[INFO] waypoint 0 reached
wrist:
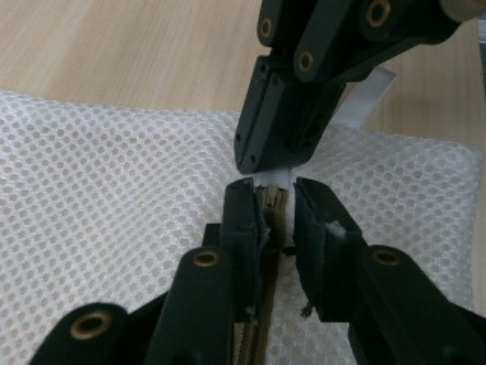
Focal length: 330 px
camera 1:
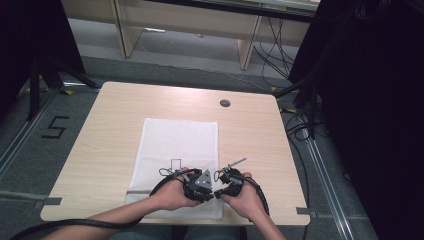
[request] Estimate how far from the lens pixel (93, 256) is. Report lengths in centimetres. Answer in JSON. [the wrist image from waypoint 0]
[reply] {"value_cm": 11.9}
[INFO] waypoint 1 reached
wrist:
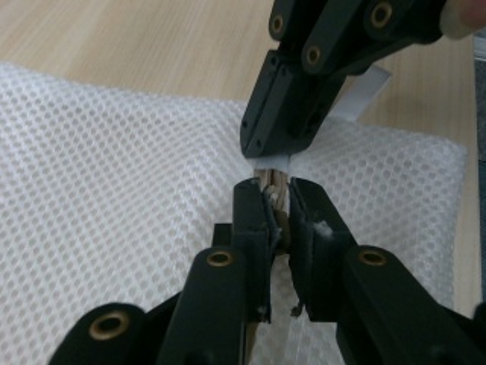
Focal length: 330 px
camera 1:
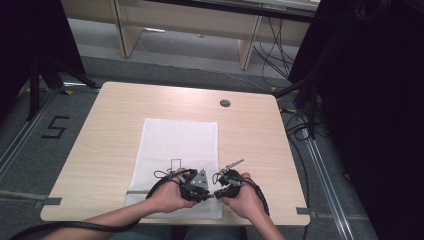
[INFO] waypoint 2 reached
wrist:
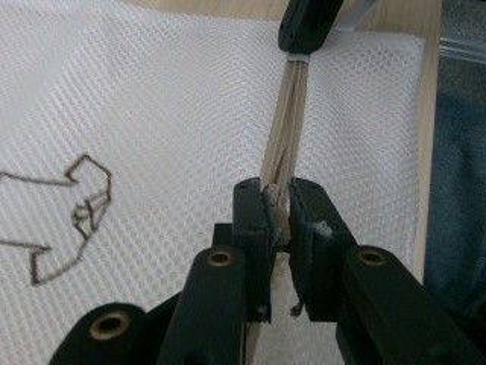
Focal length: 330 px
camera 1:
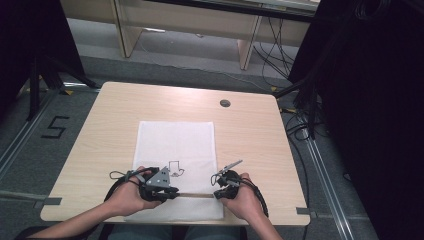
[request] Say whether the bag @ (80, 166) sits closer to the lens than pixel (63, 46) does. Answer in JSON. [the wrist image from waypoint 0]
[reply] {"value": true}
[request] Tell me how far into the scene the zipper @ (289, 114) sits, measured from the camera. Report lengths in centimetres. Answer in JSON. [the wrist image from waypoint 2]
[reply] {"value_cm": 17.7}
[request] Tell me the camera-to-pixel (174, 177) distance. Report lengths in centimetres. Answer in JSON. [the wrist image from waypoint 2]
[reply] {"value_cm": 16.9}
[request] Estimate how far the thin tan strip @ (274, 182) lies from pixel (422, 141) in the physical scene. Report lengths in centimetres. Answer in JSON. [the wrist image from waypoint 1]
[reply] {"value_cm": 5.8}
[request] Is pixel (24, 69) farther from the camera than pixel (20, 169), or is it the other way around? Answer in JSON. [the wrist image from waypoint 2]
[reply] {"value": "pixel (24, 69)"}
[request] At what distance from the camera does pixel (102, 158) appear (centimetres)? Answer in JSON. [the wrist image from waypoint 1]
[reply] {"value_cm": 14.0}
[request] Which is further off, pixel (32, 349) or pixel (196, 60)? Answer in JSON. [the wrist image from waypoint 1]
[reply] {"value": "pixel (196, 60)"}
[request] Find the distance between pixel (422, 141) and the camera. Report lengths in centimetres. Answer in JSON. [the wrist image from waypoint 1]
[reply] {"value_cm": 12.2}
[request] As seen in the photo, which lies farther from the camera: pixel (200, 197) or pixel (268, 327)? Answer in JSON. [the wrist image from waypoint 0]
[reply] {"value": "pixel (200, 197)"}
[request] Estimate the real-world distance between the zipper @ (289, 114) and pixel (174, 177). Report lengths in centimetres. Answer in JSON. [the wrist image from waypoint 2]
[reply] {"value_cm": 6.9}
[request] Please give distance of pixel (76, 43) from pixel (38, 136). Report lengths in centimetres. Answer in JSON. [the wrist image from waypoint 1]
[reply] {"value_cm": 5.9}
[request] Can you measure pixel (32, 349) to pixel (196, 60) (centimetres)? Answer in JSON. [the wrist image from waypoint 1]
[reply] {"value_cm": 13.8}
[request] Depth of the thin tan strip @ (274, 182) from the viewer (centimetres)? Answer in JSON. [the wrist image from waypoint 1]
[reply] {"value_cm": 12.2}
